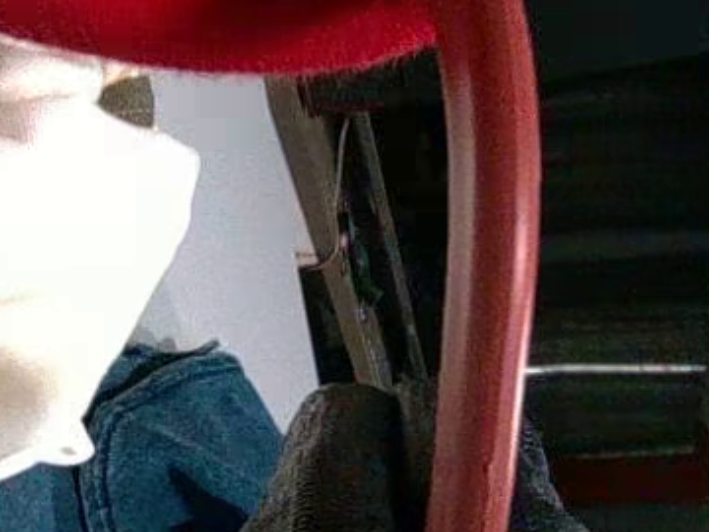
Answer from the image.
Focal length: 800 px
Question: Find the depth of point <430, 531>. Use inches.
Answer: 2.3

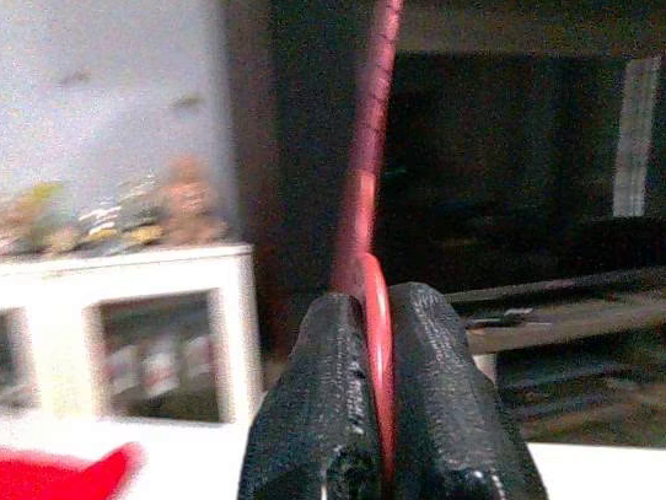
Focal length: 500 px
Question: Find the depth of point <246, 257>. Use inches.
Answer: 41.1

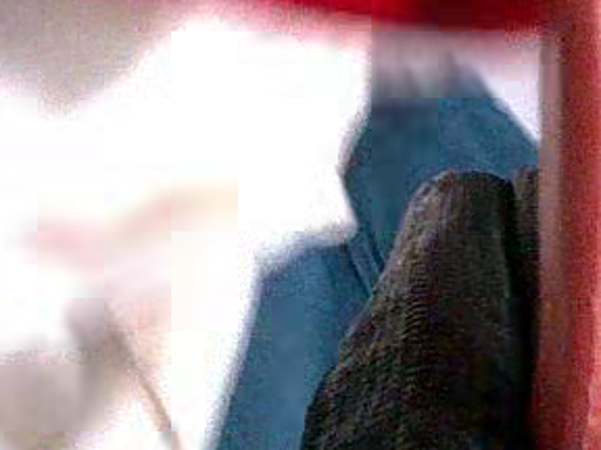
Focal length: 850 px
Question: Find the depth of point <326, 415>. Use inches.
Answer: 2.6

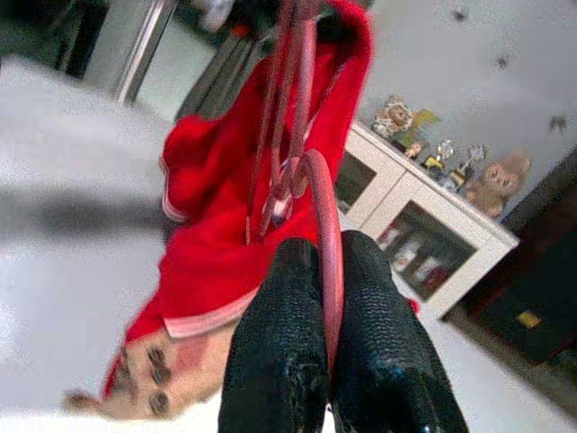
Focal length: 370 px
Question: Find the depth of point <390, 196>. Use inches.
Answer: 43.9

